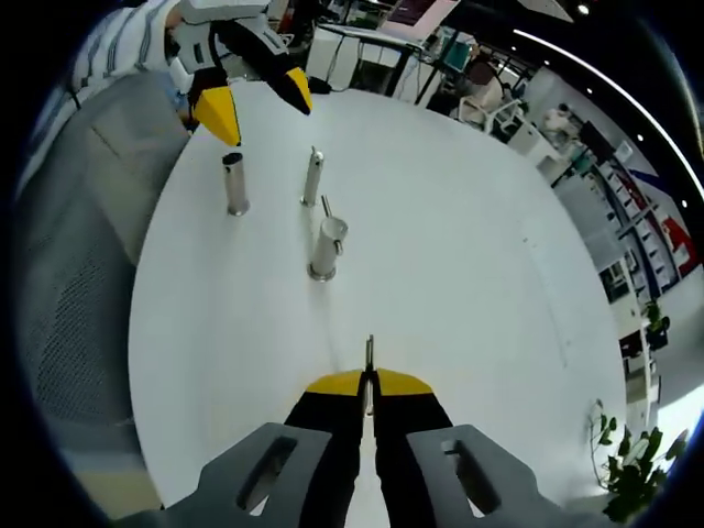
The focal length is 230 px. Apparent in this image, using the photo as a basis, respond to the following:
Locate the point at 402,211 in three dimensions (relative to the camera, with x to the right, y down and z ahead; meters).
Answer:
(0.048, -0.072, 0.287)

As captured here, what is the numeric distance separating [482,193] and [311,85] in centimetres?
43.8

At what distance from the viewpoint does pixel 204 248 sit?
7.23 inches

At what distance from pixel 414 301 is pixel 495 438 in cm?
19.0

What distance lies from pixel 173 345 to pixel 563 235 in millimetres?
856

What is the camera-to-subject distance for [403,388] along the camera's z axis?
8.7 cm

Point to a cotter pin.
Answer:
(369, 356)

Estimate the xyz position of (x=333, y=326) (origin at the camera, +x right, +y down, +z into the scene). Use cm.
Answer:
(-2.5, 4.9, 19.2)

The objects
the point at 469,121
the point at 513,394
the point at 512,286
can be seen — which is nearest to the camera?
the point at 513,394

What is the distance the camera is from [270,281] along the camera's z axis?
19.2 centimetres

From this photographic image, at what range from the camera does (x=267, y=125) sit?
0.300 meters

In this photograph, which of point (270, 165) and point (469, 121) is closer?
point (270, 165)

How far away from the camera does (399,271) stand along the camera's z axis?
0.790 feet

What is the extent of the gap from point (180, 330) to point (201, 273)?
5.5 cm

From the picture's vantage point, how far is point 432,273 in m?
0.254

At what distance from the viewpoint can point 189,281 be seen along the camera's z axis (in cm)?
16.5

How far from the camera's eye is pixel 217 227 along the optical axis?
198mm

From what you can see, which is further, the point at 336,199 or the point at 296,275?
the point at 336,199
